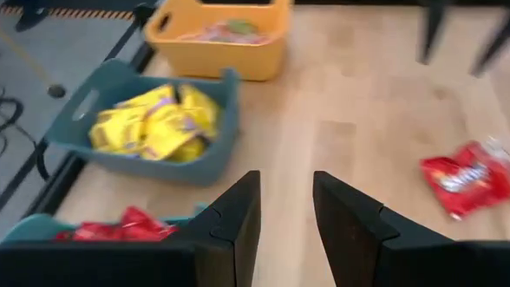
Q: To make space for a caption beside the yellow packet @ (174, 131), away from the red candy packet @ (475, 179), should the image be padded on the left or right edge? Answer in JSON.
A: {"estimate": "left"}
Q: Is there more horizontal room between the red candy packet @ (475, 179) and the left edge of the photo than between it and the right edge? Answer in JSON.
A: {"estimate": "yes"}
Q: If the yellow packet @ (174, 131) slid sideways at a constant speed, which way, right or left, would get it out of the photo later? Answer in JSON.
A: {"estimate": "right"}
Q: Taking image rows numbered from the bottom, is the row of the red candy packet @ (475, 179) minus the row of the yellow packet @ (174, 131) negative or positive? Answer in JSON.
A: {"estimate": "negative"}
